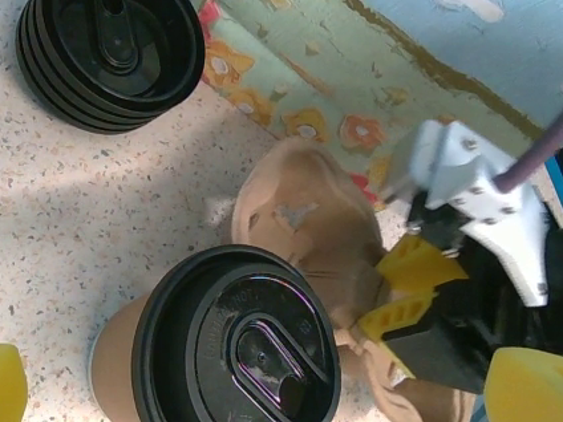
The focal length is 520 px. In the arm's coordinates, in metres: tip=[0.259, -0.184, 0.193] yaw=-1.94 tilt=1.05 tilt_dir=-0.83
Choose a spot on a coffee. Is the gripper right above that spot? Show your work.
Coffee: at (235, 362)
Spot straight below the gripper: (4, 390)
Offset right in the picture ≈ 0.052 m
Offset up in the picture ≈ 0.009 m
Picture right, in the arm's axes = (cos(yaw), sin(yaw)) = (cos(-1.94), sin(-1.94)) = (-0.361, -0.933)
Picture up, in the arm's axes = (-sin(yaw), cos(yaw)) = (0.933, -0.361)
Move = offset right * picture right + offset up * picture up = 0.052 * (-0.361, -0.933) + 0.009 * (0.933, -0.361) = (-0.010, -0.052) m
Goal = tip + move = (0.259, -0.184) + (-0.010, -0.052) = (0.249, -0.236) m
Length of the move = sqrt((-0.010)^2 + (-0.052)^2) = 0.053 m
Lined up (within 0.02 m)? 0.053 >= 0.02, so no
